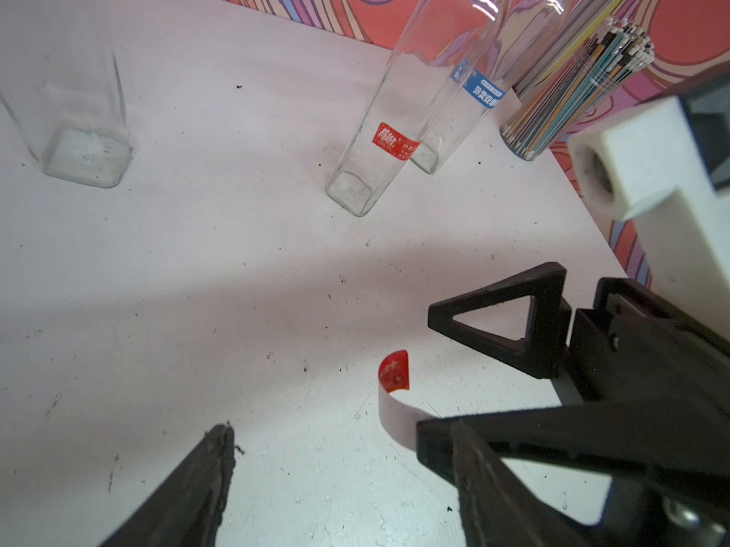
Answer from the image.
(1) I'm wondering how far the corked bottle at (362, 156) is from the surface at (502, 18). Report lengths in centimetres.
Solution: 13.0 centimeters
(2) distance from camera to the corked bottle at (362, 156)? Report lengths in centimetres.
Solution: 27.9 centimeters
(3) From this vantage point, how far off is the surface at (650, 239)? Report lengths in centimetres.
Solution: 12.8 centimeters
(4) The surface at (291, 447) or the surface at (174, 93), which one's closer?
Solution: the surface at (291, 447)
